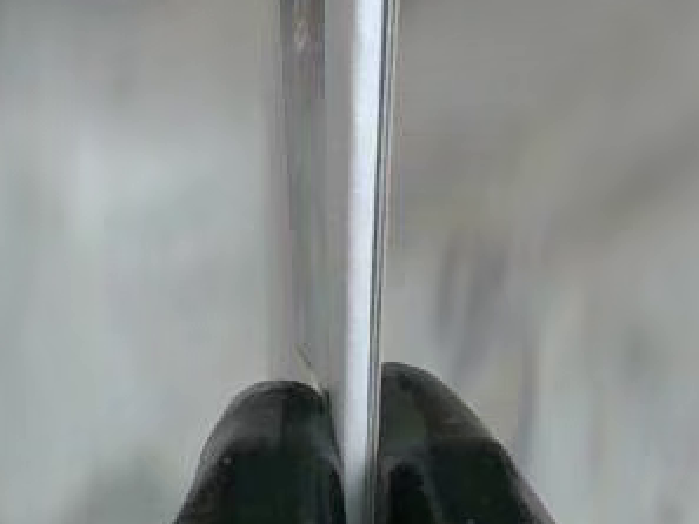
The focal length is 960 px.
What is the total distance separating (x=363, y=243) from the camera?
8.2 cm

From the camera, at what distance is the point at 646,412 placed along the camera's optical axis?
2.605ft

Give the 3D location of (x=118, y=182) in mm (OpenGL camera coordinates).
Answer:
(-228, 78, -932)

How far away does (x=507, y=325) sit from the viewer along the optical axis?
2.728ft

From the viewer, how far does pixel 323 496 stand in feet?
0.22

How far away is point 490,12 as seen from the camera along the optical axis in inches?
38.87

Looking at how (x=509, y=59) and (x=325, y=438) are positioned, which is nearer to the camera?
(x=325, y=438)

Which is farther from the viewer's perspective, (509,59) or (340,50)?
(509,59)

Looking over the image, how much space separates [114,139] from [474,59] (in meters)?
0.36

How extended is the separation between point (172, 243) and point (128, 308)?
0.248 ft

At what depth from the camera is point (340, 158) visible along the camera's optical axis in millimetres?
81

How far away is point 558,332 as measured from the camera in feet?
2.71

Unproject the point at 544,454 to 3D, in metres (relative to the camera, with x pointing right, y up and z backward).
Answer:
(0.155, -0.156, -0.771)

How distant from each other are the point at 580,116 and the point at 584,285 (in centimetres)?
17.2

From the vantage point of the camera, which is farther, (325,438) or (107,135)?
(107,135)

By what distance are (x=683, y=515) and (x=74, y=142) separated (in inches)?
25.98

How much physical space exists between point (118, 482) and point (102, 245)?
23.3 centimetres

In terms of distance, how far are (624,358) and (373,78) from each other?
2.552ft

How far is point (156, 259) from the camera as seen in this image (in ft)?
2.91

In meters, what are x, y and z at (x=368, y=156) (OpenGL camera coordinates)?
(0.001, 0.009, -0.081)

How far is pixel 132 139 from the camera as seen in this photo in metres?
0.95
